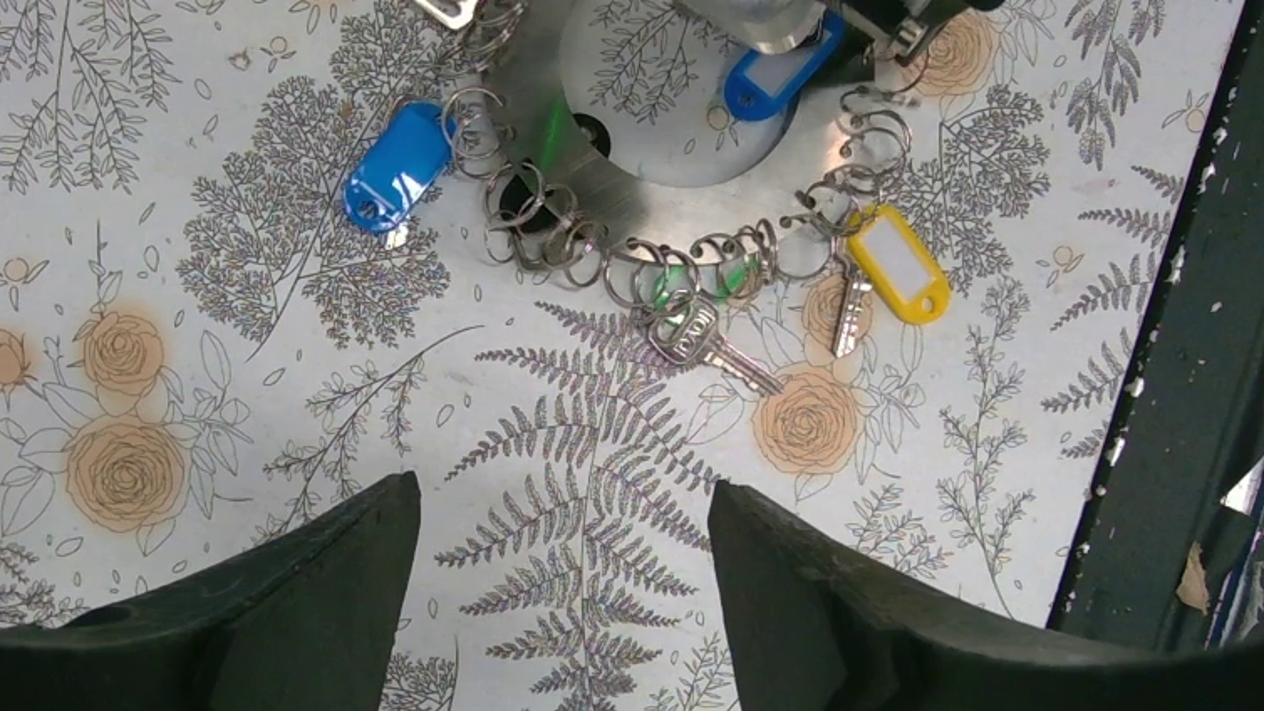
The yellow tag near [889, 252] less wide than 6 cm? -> yes
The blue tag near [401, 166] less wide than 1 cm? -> no
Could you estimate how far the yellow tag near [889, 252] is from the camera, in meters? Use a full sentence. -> The range from the camera to the yellow tag near [889, 252] is 0.258 m.
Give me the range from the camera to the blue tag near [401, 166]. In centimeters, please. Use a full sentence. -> The blue tag near [401, 166] appears at a camera distance of 23.9 cm.
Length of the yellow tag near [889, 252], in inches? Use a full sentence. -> Measured along its longest side, the yellow tag near [889, 252] is about 1.7 in.
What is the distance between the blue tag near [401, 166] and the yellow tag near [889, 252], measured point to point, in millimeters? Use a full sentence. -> The Euclidean distance from the blue tag near [401, 166] to the yellow tag near [889, 252] measures 174 mm.
